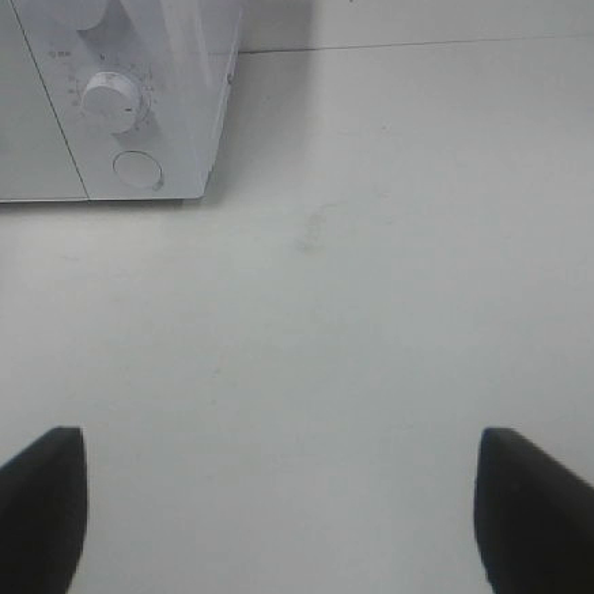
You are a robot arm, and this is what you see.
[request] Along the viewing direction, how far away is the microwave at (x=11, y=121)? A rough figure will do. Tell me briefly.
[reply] Around 49 centimeters.
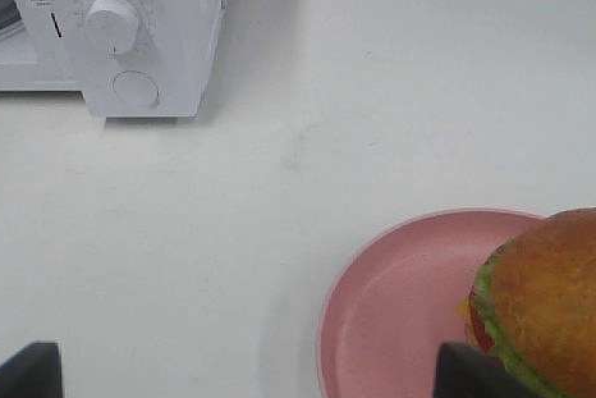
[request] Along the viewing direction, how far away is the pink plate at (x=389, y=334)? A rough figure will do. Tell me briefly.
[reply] Around 39 centimeters.
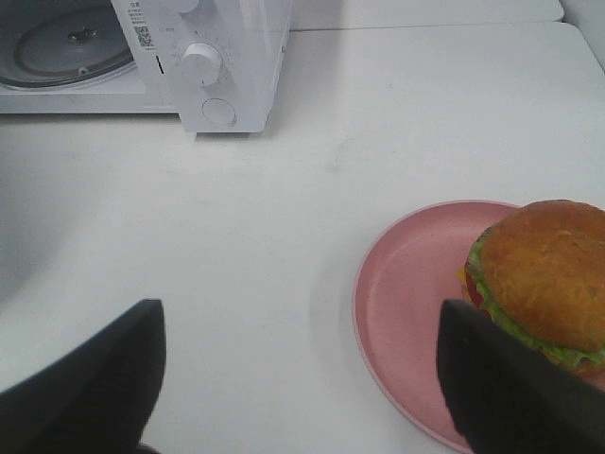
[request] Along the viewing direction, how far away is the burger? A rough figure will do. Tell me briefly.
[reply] Around 27 centimeters.
